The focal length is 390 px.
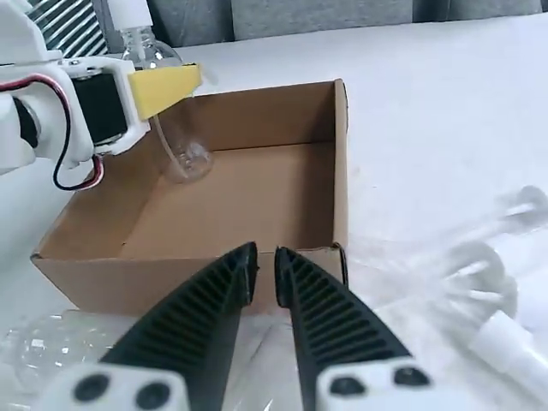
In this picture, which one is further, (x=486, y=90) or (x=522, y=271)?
(x=486, y=90)

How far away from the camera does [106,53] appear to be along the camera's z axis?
504mm

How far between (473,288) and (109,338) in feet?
0.664

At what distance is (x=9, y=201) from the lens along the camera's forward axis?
0.336 m

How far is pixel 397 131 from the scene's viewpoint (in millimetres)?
308

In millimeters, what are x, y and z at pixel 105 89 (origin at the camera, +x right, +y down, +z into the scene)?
(-92, -60, 200)

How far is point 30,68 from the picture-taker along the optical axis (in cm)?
18.2

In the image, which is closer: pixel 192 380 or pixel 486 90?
pixel 192 380

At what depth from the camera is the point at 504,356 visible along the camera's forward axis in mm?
175

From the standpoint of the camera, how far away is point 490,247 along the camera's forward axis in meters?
0.206

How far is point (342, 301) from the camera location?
0.344 feet

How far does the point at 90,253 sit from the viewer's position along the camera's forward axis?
23.1 centimetres

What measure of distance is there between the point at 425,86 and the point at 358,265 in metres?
0.193

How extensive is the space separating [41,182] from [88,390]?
33.3 centimetres

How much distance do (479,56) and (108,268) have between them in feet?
1.165

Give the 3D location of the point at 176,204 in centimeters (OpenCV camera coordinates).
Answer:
(-8.0, -0.1, 29.0)

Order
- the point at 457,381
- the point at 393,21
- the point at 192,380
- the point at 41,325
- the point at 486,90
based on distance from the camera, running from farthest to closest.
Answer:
the point at 393,21 > the point at 486,90 > the point at 41,325 > the point at 457,381 > the point at 192,380

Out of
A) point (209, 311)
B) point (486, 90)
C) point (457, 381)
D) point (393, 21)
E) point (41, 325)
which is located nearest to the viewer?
point (209, 311)

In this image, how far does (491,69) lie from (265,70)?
0.211 m

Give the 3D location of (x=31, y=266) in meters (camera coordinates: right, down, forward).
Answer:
(-0.182, 0.044, 0.280)

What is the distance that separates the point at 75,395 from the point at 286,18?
419 mm

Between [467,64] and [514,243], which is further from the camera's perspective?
[467,64]

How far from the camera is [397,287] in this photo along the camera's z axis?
21.9cm
